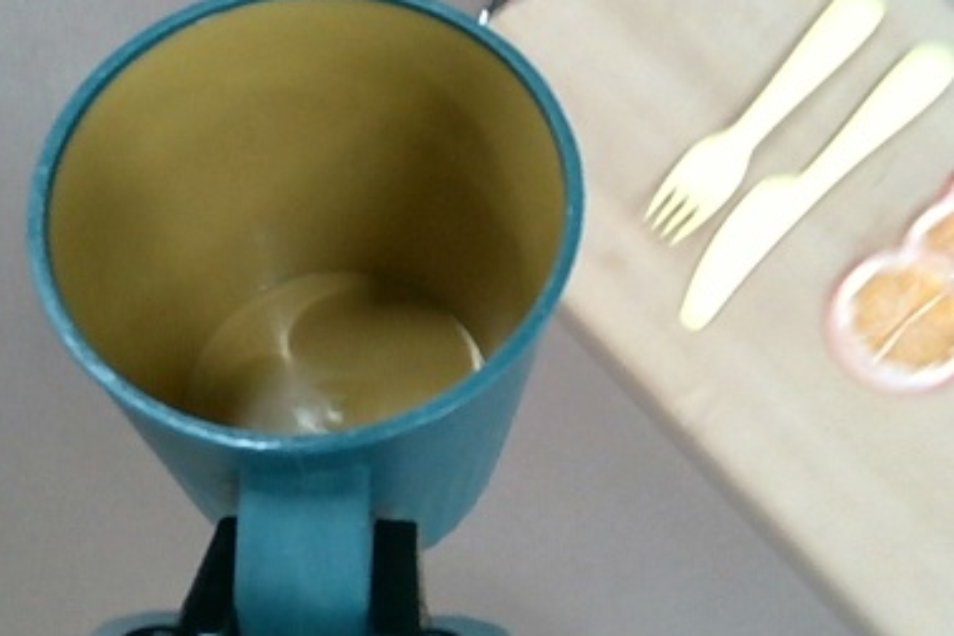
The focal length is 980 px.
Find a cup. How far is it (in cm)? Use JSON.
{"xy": [304, 228], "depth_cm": 21.3}
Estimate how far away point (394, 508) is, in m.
0.155
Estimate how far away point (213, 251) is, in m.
0.201
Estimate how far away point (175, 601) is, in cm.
39.6
